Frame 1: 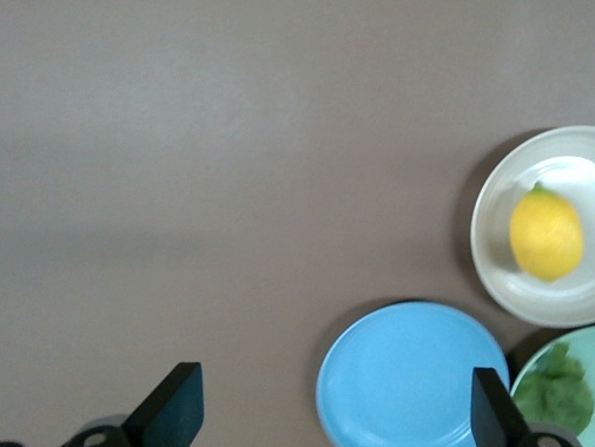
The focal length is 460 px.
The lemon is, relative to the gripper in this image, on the right.
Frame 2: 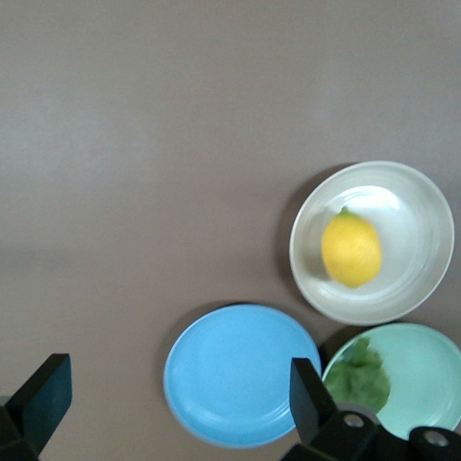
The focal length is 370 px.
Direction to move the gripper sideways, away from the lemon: left.
